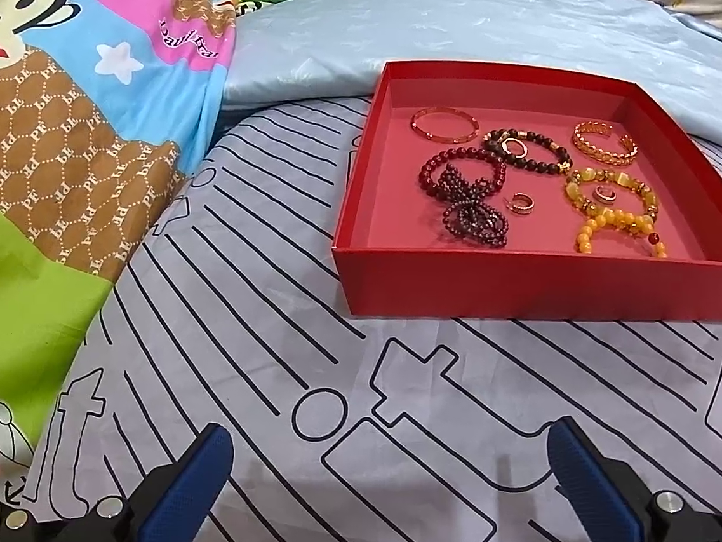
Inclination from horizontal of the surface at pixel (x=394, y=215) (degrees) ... 1 degree
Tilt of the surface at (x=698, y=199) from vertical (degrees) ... 4 degrees
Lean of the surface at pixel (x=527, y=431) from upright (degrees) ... 90 degrees
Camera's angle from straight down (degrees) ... 41 degrees
